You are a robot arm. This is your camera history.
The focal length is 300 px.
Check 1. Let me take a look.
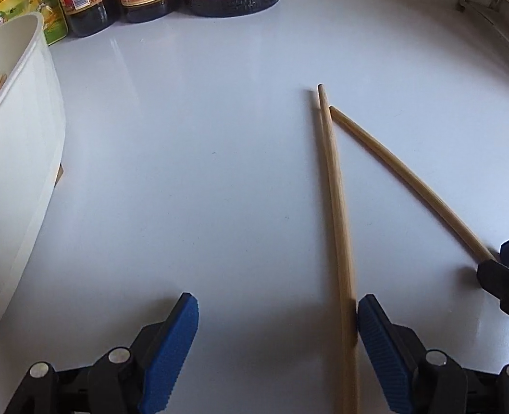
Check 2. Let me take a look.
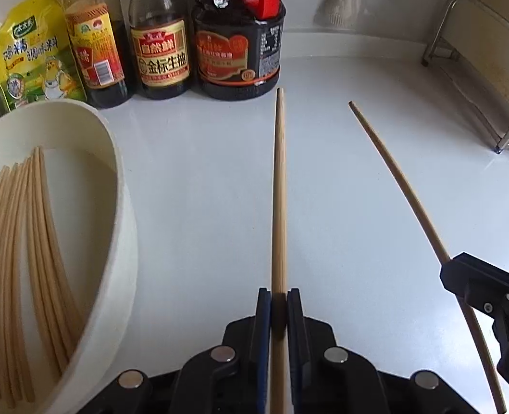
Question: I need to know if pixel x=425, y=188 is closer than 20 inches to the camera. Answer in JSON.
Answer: {"estimate": true}

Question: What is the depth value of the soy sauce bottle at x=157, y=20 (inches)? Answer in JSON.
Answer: {"estimate_in": 9.7}

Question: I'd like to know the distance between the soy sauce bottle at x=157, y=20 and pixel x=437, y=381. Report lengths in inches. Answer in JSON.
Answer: {"estimate_in": 13.2}

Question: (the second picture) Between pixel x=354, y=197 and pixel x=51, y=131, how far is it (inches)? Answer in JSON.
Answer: {"estimate_in": 12.0}

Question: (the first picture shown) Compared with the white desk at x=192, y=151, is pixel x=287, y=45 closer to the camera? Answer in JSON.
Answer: {"estimate": false}

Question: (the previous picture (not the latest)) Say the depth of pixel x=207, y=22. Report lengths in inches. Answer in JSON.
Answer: {"estimate_in": 9.3}

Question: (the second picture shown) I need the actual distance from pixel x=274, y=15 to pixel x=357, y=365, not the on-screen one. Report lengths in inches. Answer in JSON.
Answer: {"estimate_in": 11.5}

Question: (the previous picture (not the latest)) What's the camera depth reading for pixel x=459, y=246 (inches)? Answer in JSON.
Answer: {"estimate_in": 5.1}

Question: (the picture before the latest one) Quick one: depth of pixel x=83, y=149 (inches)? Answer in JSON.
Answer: {"estimate_in": 6.7}

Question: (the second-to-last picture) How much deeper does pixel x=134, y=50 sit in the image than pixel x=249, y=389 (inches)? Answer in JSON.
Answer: {"estimate_in": 4.6}

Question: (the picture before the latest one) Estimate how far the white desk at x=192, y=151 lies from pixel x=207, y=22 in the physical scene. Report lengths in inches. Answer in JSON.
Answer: {"estimate_in": 6.4}

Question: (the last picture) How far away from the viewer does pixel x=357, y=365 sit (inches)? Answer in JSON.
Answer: {"estimate_in": 2.6}

